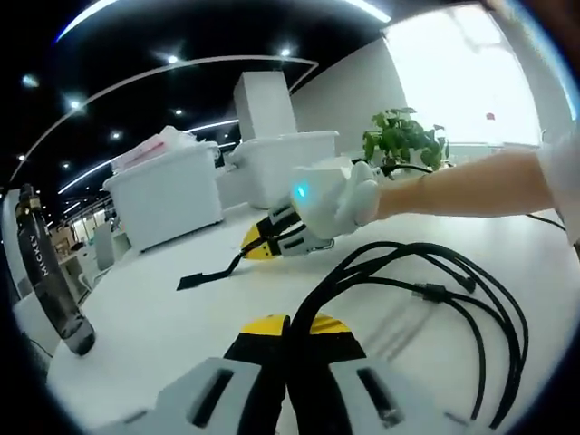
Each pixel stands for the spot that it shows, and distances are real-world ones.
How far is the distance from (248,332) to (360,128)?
3.126 metres

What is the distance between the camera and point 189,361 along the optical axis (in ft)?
0.384

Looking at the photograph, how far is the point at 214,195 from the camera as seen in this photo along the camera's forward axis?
0.591 m

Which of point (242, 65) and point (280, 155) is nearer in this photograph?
point (280, 155)

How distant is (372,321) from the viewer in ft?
0.446

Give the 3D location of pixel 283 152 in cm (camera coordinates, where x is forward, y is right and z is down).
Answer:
(62.2, -4.6, -23.3)

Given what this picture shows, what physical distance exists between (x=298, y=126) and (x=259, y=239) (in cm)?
433.1

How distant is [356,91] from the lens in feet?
7.734

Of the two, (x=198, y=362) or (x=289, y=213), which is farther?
(x=289, y=213)

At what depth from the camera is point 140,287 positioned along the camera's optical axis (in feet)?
0.852

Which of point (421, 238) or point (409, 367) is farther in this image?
point (421, 238)

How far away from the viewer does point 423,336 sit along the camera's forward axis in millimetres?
101

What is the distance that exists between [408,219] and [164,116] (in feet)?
15.264

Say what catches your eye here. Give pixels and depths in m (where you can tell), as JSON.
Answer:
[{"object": "coiled cable", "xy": [426, 294]}, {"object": "bench", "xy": [154, 317], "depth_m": 0.177}]

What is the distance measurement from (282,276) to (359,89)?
3.092m

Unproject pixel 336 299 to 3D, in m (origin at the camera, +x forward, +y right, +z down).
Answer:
(0.176, 0.040, 0.078)

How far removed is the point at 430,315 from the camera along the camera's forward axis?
0.384 ft

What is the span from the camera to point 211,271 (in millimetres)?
288
